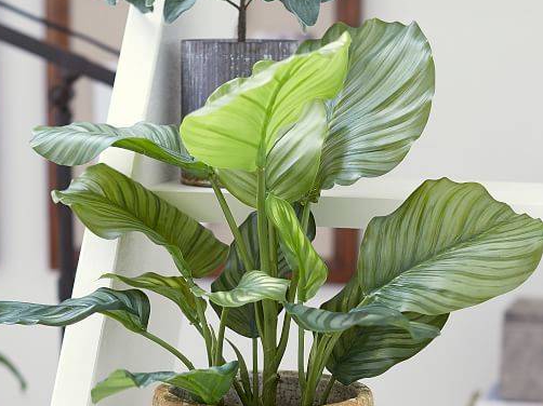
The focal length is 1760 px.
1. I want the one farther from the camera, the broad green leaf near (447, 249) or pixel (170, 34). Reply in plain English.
Of the broad green leaf near (447, 249) and pixel (170, 34), the one sitting further away is pixel (170, 34).
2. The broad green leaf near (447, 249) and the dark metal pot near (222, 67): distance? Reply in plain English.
The real-world distance between the broad green leaf near (447, 249) and the dark metal pot near (222, 67) is approximately 0.28 m.
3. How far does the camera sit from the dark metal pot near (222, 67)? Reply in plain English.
The image puts the dark metal pot near (222, 67) at a depth of 1.41 m.
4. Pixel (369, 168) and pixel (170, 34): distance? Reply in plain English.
Going straight from pixel (369, 168) to pixel (170, 34) covers 0.27 m.
